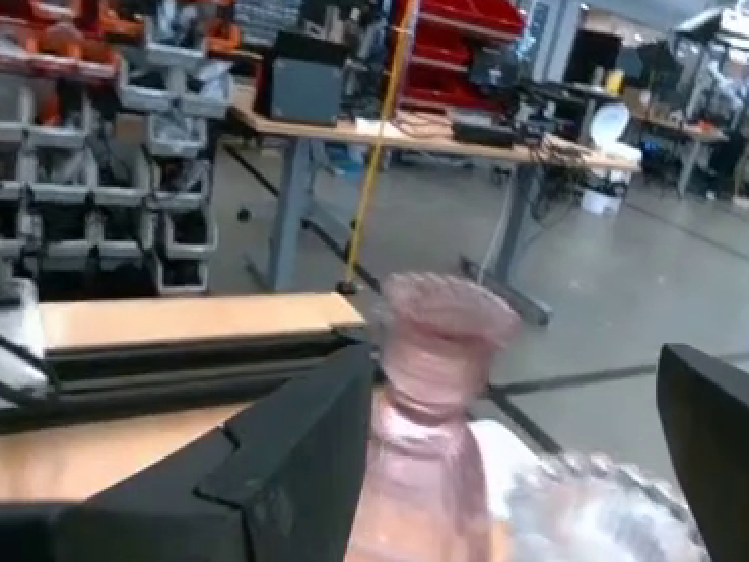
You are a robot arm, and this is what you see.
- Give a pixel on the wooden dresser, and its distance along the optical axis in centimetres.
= can't see any wooden dresser
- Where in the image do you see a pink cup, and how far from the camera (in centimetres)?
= <429, 420>, 19.0 cm
